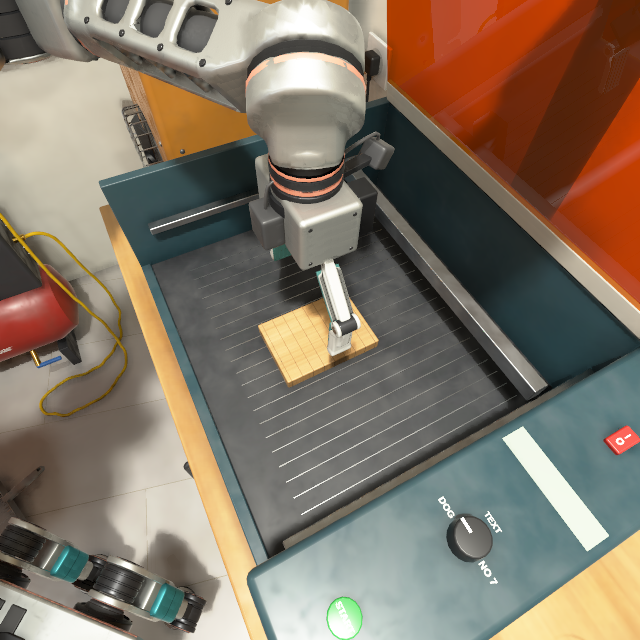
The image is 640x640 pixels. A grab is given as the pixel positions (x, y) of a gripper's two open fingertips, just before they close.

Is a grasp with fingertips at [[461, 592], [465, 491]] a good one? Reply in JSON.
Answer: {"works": true}

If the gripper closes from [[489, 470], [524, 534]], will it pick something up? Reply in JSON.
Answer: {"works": false, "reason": "misses"}

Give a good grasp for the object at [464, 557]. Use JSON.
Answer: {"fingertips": [[450, 505], [483, 576]]}

